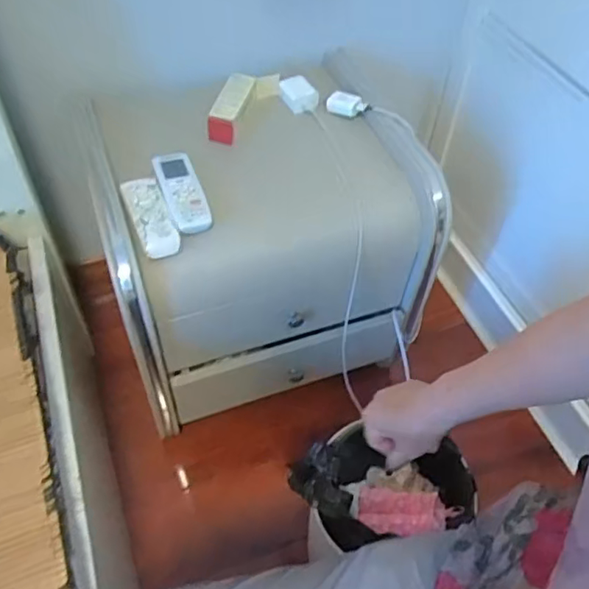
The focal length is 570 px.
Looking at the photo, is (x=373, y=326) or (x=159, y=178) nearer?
(x=159, y=178)

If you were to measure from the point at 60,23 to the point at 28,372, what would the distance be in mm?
788

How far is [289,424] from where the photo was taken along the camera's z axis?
3.465ft

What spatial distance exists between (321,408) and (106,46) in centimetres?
86.1

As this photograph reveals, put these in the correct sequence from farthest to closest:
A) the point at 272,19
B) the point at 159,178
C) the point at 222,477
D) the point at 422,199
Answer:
the point at 272,19, the point at 222,477, the point at 422,199, the point at 159,178

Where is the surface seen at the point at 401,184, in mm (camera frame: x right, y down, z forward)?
(167, -172, 897)

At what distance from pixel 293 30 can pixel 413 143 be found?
1.638 feet

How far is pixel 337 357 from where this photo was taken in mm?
990

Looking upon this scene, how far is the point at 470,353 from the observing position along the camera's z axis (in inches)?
49.08

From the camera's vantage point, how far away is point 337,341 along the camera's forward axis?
959 mm

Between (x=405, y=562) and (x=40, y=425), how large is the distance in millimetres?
419

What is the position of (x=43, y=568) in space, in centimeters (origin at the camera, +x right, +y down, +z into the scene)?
(-23.5, 25.7, 53.9)

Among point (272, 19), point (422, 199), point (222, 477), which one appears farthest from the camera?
point (272, 19)

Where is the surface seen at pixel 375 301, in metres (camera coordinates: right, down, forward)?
(0.137, 0.012, 0.965)

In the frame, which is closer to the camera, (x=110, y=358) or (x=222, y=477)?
(x=222, y=477)

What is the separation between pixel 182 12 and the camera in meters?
1.12

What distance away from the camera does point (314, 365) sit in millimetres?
983

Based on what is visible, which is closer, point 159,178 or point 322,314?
point 159,178

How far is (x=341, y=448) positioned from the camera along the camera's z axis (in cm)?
78.3

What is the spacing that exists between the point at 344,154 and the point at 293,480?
0.50 m

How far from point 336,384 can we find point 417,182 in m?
0.40

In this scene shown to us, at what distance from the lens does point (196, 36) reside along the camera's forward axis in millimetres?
1182

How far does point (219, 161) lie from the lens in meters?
0.89
